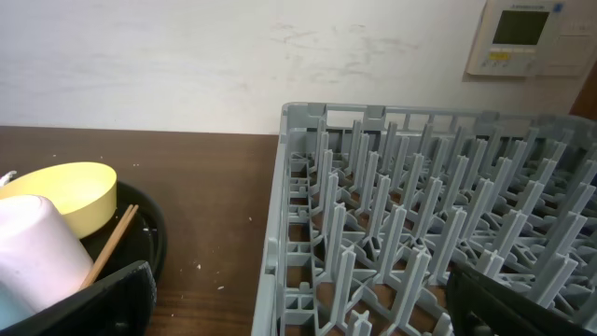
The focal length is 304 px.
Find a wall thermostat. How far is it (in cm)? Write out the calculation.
Location: (522, 35)
Opposite edges: (477, 36), (556, 39)
Span in pixels = √((556 - 477)² + (39 - 36)²) = 79 px
Physical span ≈ 13.6 cm
Distance from the camera = focal length · physical span / span in pixels = 304 · 13.6 / 79 = 52.3 cm
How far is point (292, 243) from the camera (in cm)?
32.0
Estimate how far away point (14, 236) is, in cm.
22.8
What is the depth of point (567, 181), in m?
0.473
